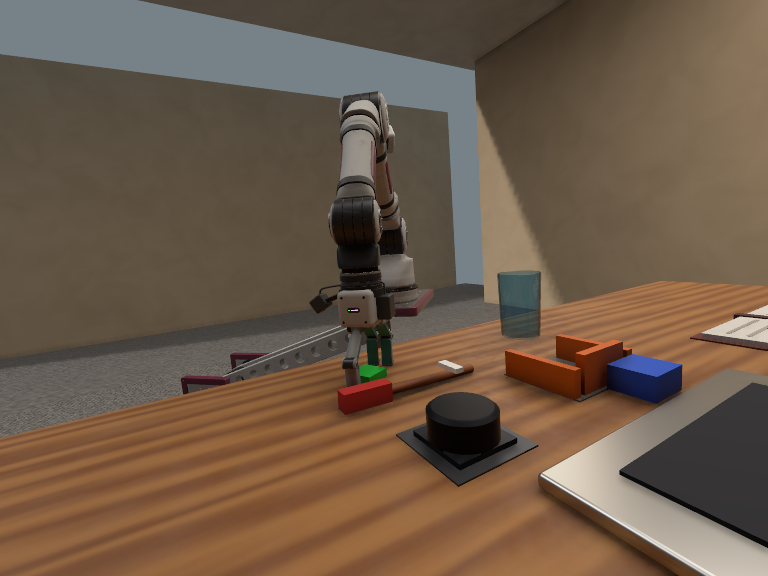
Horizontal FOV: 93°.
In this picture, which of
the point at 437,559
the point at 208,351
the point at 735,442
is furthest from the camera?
the point at 208,351

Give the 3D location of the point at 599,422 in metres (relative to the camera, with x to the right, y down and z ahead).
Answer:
(0.237, 0.148, 0.401)

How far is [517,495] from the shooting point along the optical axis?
0.300 metres

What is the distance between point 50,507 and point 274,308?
5241 millimetres

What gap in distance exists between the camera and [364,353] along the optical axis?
715mm

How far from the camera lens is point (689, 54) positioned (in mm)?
2853

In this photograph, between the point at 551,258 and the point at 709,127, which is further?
the point at 551,258

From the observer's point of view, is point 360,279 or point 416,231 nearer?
point 360,279

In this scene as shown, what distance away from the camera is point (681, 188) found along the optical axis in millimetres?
3008

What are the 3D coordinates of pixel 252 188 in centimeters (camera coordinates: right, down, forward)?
(-184.8, -139.8, 512.7)

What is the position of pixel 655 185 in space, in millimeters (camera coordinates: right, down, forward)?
(2355, -889, 3165)

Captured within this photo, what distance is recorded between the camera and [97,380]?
3.028 m

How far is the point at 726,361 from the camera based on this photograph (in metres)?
0.541

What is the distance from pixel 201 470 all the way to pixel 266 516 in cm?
11.3

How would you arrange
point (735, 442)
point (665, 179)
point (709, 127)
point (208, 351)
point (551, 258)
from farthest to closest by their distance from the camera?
point (551, 258)
point (208, 351)
point (665, 179)
point (709, 127)
point (735, 442)

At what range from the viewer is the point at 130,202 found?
4453 mm

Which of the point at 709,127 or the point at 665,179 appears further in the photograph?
the point at 665,179

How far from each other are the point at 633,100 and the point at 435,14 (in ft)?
6.767

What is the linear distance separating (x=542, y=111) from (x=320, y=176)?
3.153 metres

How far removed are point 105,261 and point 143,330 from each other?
0.937 meters

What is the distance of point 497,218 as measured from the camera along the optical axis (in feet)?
15.583

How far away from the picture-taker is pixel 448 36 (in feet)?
13.452

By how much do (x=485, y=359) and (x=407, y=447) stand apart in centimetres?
29.2
